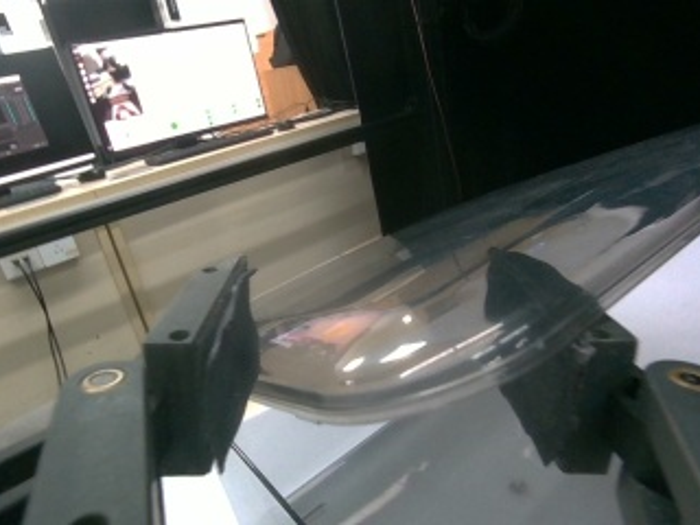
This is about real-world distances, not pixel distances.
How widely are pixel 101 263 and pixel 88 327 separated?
0.175m

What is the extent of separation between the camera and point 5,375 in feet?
3.674

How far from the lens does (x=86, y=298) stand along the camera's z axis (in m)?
1.218

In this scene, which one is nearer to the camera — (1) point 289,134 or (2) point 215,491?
(2) point 215,491

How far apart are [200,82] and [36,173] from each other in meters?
0.607

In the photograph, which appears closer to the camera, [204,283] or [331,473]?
[204,283]

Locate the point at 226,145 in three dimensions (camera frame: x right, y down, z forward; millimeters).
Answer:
(-408, -386, 1543)

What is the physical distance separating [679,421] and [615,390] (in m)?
0.015

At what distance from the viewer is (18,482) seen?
0.202 ft

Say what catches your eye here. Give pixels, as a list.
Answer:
- transparent lid (539, 272)

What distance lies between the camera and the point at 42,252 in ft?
3.665

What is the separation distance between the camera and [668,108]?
42.57 inches

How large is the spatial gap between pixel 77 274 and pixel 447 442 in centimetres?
120.5

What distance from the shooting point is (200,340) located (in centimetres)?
7.2

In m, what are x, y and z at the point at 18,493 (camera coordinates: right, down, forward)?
(-0.043, 0.030, 0.059)

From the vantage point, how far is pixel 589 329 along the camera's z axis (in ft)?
0.254

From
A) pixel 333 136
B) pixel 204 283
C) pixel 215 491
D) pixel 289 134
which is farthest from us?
pixel 289 134

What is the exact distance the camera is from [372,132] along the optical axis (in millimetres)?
1314
